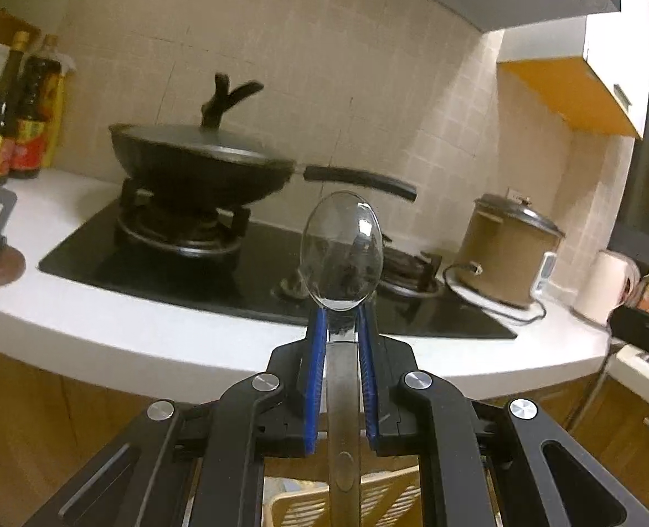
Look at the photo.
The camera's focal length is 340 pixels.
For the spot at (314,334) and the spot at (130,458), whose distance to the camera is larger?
spot at (314,334)
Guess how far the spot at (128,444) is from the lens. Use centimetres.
6.1
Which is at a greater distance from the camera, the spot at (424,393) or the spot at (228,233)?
spot at (228,233)
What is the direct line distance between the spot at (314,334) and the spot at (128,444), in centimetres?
6.6
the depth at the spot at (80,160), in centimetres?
63.8
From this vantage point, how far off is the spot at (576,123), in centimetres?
100.9
